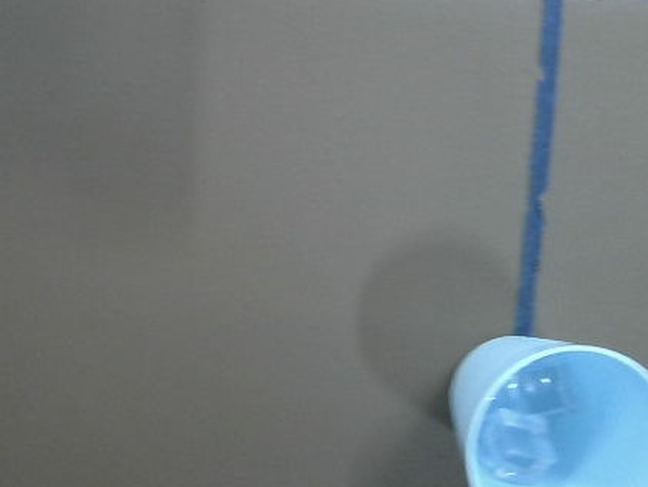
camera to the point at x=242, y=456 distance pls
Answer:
34.3 centimetres
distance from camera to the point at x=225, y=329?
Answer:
34.1 centimetres
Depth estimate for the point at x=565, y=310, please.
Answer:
34.5 centimetres
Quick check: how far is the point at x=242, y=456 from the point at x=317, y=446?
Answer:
3.6 centimetres
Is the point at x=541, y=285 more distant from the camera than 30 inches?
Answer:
no
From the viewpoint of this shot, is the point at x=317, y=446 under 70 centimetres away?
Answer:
yes
